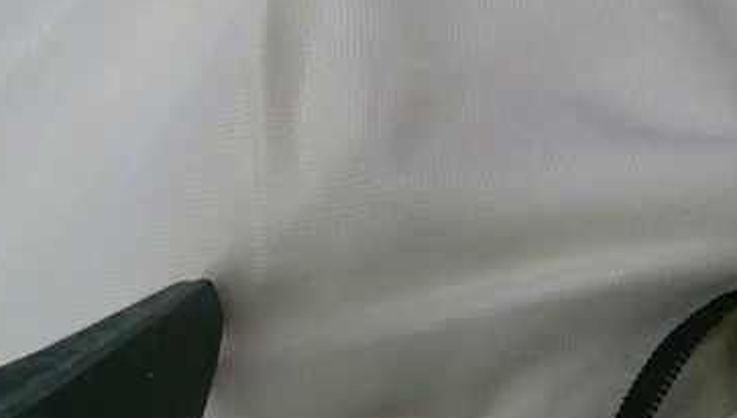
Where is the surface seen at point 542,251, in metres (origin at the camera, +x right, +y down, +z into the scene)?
(0.030, 0.007, 0.146)

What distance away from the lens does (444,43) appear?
160 millimetres

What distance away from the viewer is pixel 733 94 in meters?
0.148

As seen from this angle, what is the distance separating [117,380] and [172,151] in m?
0.063

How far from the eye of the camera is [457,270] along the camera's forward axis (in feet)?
0.490

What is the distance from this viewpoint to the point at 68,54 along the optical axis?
20.4 cm

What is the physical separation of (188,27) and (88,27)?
1.21 inches

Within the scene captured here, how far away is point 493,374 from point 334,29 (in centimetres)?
6.8

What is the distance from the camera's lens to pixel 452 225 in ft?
0.487

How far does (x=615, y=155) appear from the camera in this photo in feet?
0.473

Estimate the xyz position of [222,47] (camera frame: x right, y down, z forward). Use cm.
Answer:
(-2.7, -3.1, 17.3)

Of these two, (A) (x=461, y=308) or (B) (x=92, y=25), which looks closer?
(A) (x=461, y=308)

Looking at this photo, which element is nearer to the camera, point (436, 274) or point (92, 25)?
point (436, 274)

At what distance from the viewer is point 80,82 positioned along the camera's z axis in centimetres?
20.0

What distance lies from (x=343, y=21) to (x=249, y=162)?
3.1cm

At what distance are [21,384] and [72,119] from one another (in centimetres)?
10.4

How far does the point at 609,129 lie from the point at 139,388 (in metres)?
0.084

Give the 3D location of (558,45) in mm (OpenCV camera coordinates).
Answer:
(35, -30, 156)

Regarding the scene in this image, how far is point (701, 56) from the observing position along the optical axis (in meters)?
0.151

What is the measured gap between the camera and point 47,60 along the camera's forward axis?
20.7 cm

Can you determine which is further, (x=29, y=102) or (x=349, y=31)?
(x=29, y=102)
